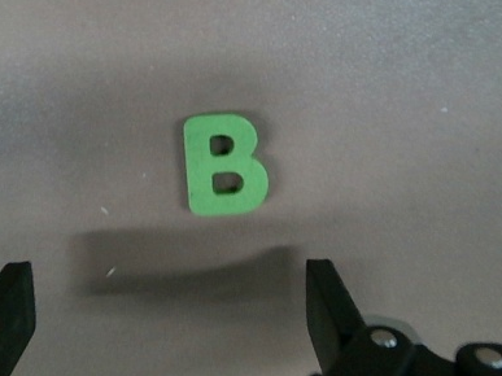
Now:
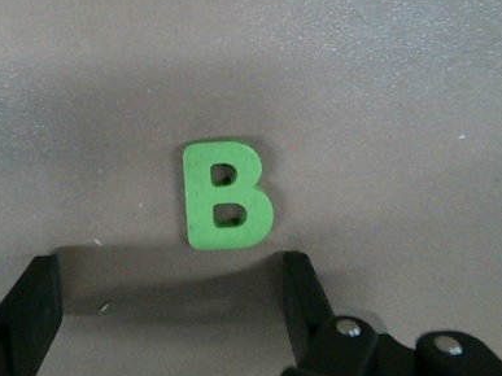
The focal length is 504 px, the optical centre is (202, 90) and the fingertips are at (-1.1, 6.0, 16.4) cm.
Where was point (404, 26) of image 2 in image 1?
[390, 6]
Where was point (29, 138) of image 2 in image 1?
[39, 113]
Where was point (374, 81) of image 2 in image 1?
[362, 58]
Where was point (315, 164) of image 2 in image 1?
[307, 136]
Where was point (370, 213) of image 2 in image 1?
[359, 181]
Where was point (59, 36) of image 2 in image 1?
[66, 18]
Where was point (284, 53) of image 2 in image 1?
[278, 33]
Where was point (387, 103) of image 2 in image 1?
[374, 78]
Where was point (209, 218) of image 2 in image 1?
[208, 186]
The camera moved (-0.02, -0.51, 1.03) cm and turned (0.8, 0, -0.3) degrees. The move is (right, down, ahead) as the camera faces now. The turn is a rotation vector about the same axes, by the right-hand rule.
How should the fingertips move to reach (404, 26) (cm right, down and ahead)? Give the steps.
In image 1: (390, 6)
Lens distortion: small
Without the rotation = (390, 6) rotated by (-0.8, 0, 0.3) degrees = (390, 14)
Disparity in x = 390 − 404 = -14 px
Pixels from centre = 390 − 202 = 188 px
Depth = (focal length × move right − pixels from centre × move ahead) ÷ disparity = (504 × (-0.02) − 188 × 1.03) ÷ (-14) = (-10.08 − 193.64) ÷ (-14) = -203.72 ÷ (-14) = 14.6 cm
Right of the camera = (x − centre x) × depth ÷ focal length = (404 − 202) × 14.6 ÷ 504 = 5.9 cm
Down from the camera = (y − centre y) × depth ÷ focal length = (26 − 90) × 14.6 ÷ 504 = -1.9 cm
From the fingertips = (right, down, depth) − fingertips = (5.9, -1.9, 14.6) − (-1.1, 6.0, 16.4) = (7.0, -7.9, -1.8) cm
Between the fingers? no
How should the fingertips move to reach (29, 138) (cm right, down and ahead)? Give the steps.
In image 1: (39, 113)
Lens distortion: small
Without the rotation = (39, 113) rotated by (-0.8, 0, 0.3) degrees = (39, 119)
Disparity in y = 119 − 138 = -19 px
Pixels from centre = 119 − 90 = 29 px
Depth = (focal length × move down − pixels from centre × move ahead) ÷ disparity = (504 × (-0.51) − 29 × 1.03) ÷ (-19) = (-257.04 − 29.87) ÷ (-19) = -286.91 ÷ (-19) = 15.1 cm
Right of the camera = (x − centre x) × depth ÷ focal length = (29 − 202) × 15.1 ÷ 504 = -5.2 cm
Down from the camera = (y − centre y) × depth ÷ focal length = (138 − 90) × 15.1 ÷ 504 = 1.4 cm
From the fingertips = (right, down, depth) − fingertips = (-5.2, 1.4, 15.1) − (-1.1, 6.0, 16.4) = (-4.1, -4.6, -1.3) cm
Between the fingers? no
